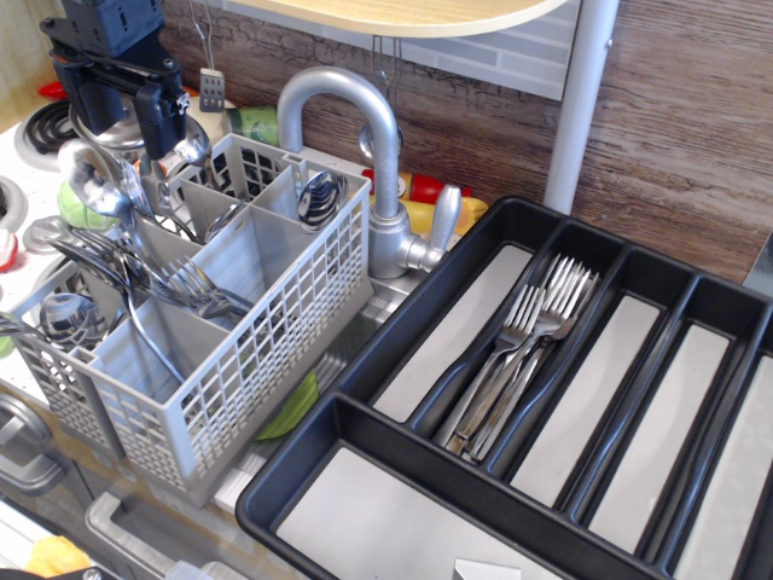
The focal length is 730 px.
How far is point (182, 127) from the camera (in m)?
0.453
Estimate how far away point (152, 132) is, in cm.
43.1
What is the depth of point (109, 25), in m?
0.399
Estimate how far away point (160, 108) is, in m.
0.422
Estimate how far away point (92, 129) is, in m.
0.468
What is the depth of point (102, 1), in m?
0.389
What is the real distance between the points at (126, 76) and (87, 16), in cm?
4.3
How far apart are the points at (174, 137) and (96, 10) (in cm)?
8.9
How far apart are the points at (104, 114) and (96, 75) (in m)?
0.037
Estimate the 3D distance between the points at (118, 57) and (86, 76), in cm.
4.7
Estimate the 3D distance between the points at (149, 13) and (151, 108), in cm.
5.5
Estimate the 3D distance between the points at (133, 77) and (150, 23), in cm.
3.2
